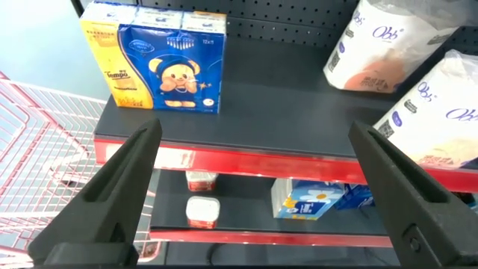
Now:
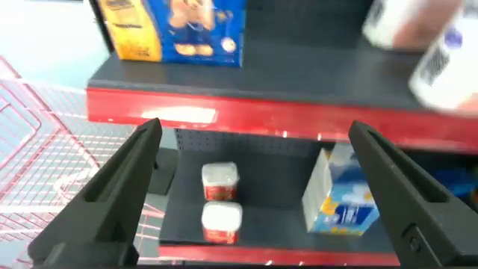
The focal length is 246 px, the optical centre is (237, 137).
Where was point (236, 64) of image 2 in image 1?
[214, 112]
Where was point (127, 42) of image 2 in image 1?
[124, 97]
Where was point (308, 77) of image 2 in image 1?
[271, 125]
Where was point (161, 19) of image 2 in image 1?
[153, 85]
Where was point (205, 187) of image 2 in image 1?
[189, 181]
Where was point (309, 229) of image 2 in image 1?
[275, 216]
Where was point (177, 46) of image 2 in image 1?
[166, 101]
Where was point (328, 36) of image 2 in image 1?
[294, 75]
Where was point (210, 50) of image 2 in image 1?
[193, 104]
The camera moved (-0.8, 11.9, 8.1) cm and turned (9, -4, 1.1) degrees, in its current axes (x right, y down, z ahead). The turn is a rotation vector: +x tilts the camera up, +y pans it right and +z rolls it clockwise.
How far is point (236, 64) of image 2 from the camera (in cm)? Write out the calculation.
In image 1: (214, 112)
Lens distortion: small
With the camera's turn undone = (214, 112) rotated by (-9, 4, -1.1) degrees = (231, 151)
Parallax in y = 151 - 64 = 87 px
Pixels from centre = 151 - 137 = 14 px
Depth = (focal length * move down - pixels from centre * move ahead) / parallax = (246 * 11.9 - 14 * 8.1) / 87 = (2927.4 - 113.4) / 87 = 2814 / 87 = 32.3 cm
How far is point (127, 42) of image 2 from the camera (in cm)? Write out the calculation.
In image 1: (124, 97)
Lens distortion: small
With the camera's turn undone = (124, 97) rotated by (-9, 4, -1.1) degrees = (145, 138)
Parallax in y = 138 - 42 = 96 px
Pixels from centre = 138 - 137 = 1 px
Depth = (focal length * move down - pixels from centre * move ahead) / parallax = (246 * 11.9 - 1 * 8.1) / 96 = (2927.4 - 8.1) / 96 = 2919.3 / 96 = 30.4 cm
